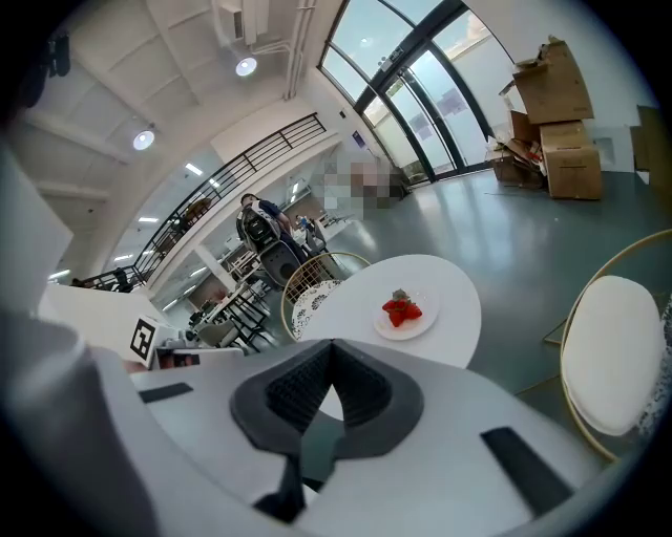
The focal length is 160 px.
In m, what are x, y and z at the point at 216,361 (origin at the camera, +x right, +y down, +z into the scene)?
(-0.158, 0.130, 0.162)

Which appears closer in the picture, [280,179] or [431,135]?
[431,135]

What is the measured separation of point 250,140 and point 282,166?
1.226 metres

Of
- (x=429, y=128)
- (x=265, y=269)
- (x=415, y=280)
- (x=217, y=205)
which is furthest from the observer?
(x=217, y=205)

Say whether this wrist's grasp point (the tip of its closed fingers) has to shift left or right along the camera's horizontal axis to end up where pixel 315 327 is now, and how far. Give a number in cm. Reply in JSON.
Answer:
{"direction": "left", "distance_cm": 5.7}

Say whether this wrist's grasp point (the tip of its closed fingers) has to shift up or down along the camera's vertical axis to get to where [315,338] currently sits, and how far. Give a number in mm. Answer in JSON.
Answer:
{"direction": "down", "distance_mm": 165}

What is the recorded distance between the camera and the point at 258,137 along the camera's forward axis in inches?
133.02

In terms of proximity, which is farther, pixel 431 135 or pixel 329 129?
pixel 329 129

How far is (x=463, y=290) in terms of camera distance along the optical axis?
0.272 m

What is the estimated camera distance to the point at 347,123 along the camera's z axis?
327.9 cm

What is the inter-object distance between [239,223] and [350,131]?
3956mm

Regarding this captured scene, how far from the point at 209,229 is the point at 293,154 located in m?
3.004

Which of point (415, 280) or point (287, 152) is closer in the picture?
point (415, 280)

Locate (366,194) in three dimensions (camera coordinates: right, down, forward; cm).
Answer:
(88.4, -196.8, 421.2)

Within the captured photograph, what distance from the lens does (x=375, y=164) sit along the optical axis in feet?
10.799

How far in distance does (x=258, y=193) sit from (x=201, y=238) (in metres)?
1.993

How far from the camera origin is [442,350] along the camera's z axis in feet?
0.694

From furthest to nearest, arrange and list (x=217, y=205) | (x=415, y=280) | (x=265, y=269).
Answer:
1. (x=217, y=205)
2. (x=265, y=269)
3. (x=415, y=280)

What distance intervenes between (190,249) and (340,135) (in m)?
5.246

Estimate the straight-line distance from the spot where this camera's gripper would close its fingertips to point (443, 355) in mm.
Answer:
225

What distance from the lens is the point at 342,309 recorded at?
0.485 m

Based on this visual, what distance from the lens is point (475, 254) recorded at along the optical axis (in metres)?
1.059

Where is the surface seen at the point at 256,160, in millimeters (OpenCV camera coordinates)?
(-2139, -2801, 3584)

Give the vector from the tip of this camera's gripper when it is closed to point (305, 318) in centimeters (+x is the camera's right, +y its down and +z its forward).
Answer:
(-14.9, 22.4, 66.7)

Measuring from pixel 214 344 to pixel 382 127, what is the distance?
5.076 meters

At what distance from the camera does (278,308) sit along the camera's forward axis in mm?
2720

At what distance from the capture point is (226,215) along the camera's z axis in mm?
3574
